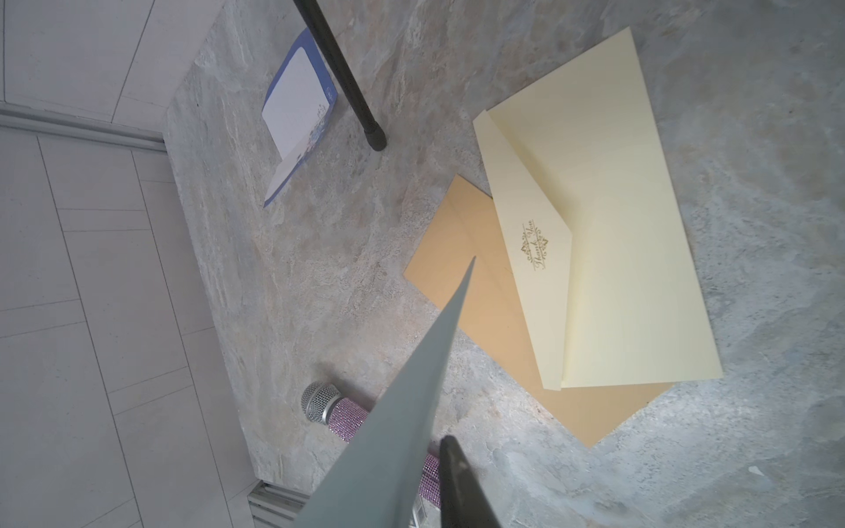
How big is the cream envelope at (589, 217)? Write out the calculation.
Real span ≈ 22.4 cm
Endpoints: (551, 73), (633, 383)
Span in the image = sqrt((633 - 551)^2 + (383 - 73)^2) = 321 px
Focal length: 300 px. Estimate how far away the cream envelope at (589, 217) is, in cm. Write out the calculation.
Depth = focal length * real span / span in the image = 300 * 22.4 / 321 = 20.9 cm
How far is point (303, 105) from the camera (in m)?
0.37
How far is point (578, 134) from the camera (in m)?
0.21
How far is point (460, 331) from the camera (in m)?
0.30
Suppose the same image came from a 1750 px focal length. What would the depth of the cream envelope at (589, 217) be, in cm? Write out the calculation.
Depth = focal length * real span / span in the image = 1750 * 22.4 / 321 = 122.1 cm
